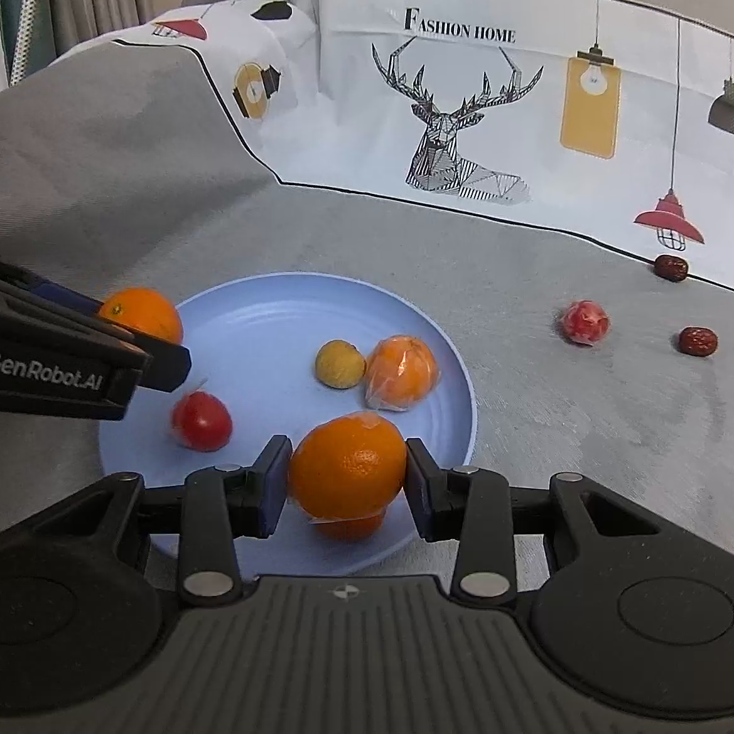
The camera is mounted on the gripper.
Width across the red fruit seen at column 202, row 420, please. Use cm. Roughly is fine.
3 cm

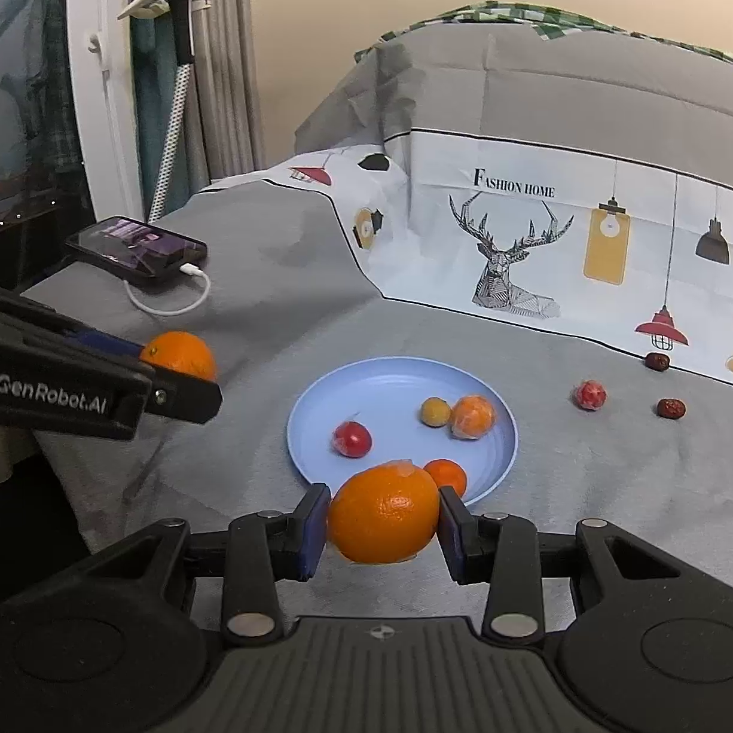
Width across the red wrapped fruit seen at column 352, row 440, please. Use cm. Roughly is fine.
4 cm

